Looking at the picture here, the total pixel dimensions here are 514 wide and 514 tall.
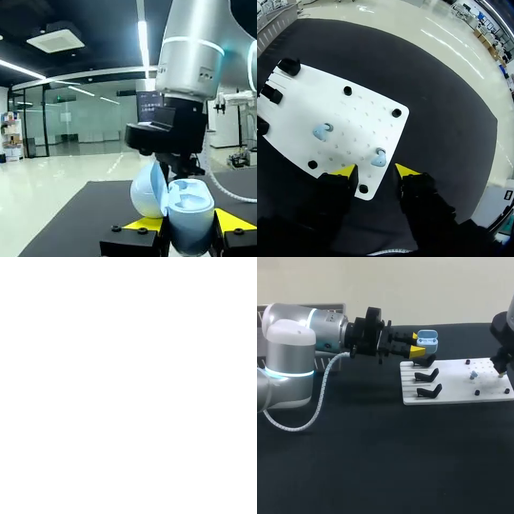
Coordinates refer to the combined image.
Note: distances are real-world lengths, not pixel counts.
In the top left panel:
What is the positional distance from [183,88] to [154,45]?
13.814ft

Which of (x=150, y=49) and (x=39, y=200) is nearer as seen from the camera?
(x=39, y=200)

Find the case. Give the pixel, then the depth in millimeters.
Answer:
[192,226], 91 millimeters

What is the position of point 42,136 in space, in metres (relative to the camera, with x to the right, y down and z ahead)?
(-2.548, 0.201, 5.461)

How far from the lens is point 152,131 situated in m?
0.260

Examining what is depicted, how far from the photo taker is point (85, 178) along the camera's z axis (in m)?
3.201

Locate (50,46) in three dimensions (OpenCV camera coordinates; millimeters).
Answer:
(-1566, -1482, 3369)

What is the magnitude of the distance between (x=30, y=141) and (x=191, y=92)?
6.098 m

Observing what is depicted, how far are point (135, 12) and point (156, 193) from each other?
10.861 feet

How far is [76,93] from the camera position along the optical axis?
538.1 cm

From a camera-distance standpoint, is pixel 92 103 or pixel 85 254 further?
pixel 92 103

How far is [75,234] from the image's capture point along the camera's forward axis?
38.0cm

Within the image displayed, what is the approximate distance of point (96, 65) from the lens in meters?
5.134

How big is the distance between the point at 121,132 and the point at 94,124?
0.758 meters

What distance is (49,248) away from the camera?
12.71 inches

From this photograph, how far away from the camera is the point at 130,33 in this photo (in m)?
3.538

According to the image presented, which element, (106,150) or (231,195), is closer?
(231,195)

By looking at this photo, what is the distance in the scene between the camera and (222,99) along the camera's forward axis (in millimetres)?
3195
